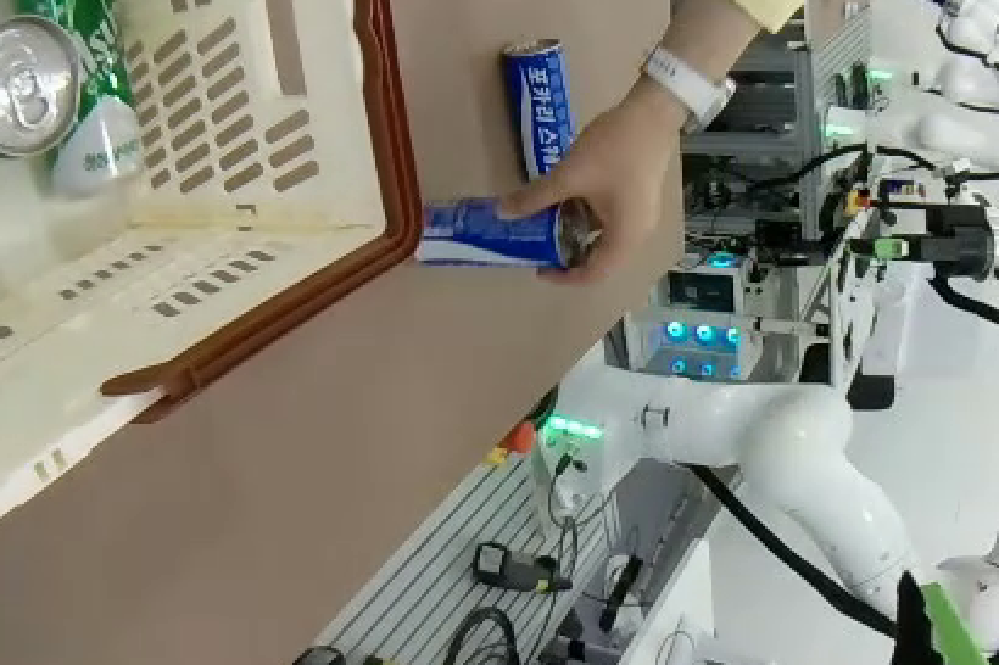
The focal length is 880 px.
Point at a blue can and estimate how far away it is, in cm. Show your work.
Pixel: (537, 66)
Edge pixels: (511, 114), (569, 103)
Size in the image = √((569 - 511)² + (114 - 103)²) = 59 px
Real size ≈ 5.3 cm
Distance = focal length × real size / size in the image = 880 × 5.3 / 59 = 79.1 cm
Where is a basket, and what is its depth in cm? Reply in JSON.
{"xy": [15, 322], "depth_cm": 33.6}
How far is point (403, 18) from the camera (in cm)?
61.9
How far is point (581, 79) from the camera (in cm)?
88.5
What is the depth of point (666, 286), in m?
3.343
